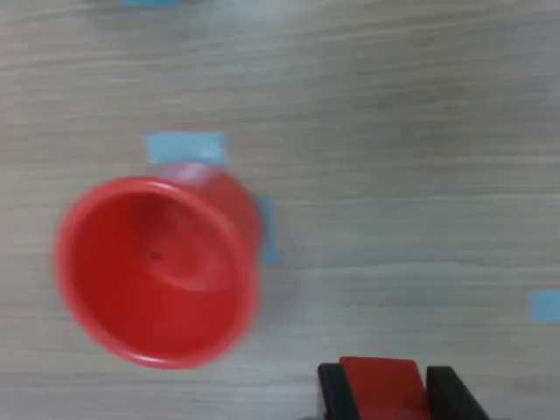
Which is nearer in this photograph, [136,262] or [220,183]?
[220,183]

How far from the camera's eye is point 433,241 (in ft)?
0.982

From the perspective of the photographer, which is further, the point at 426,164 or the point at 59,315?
the point at 59,315

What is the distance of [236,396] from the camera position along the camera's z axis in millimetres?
351

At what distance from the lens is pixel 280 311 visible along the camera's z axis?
327 mm

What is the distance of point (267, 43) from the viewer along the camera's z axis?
0.910 ft

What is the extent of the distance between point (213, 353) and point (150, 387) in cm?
12.3

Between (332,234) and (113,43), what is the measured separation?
0.159m

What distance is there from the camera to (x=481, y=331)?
1.026ft

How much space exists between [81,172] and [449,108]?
8.21 inches

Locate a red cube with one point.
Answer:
(382, 388)

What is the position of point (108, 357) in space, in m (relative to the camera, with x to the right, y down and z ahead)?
(-0.112, 0.096, 0.355)

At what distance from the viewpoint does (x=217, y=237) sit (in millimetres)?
313

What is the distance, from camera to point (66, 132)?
308 millimetres

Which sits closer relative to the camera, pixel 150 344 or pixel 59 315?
pixel 150 344

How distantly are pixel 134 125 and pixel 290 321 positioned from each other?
14.8cm

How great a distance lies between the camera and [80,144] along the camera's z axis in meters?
0.309

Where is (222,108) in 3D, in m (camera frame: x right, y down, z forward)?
(-0.031, -0.056, 0.291)
